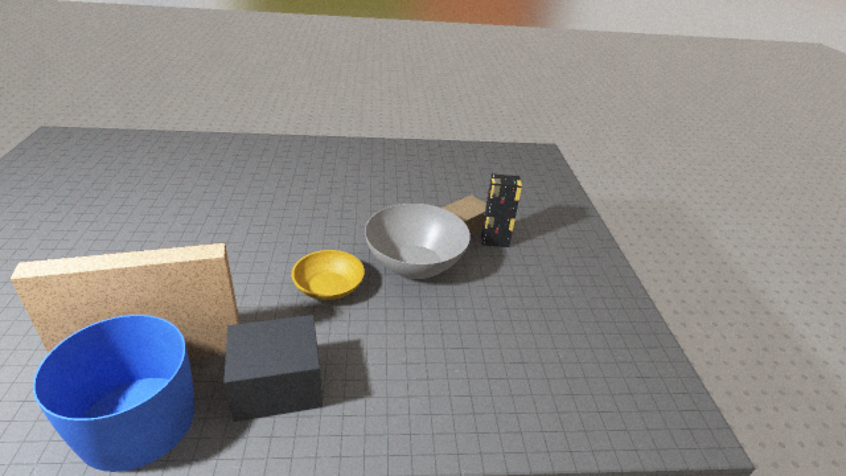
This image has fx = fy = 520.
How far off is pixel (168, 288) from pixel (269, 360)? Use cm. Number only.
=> 14
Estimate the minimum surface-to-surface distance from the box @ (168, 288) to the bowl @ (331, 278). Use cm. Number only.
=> 9
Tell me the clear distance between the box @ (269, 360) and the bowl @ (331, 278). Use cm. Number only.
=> 8
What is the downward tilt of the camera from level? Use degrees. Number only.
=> 36
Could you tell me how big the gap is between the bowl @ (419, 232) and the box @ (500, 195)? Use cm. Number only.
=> 5
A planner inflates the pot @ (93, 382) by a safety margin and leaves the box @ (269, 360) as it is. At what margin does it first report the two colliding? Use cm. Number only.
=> 4
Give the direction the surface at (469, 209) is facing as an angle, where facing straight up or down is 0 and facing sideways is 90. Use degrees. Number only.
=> 1
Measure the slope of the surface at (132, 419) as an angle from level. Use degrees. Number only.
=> 88
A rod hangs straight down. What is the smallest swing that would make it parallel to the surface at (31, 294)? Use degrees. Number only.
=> 0
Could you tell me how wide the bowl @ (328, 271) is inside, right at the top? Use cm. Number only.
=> 10
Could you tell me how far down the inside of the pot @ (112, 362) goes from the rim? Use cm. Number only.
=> 10
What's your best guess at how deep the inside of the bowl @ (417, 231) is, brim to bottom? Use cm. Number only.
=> 6
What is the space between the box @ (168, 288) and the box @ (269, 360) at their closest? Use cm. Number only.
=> 2
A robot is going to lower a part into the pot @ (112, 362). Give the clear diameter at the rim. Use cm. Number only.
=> 13
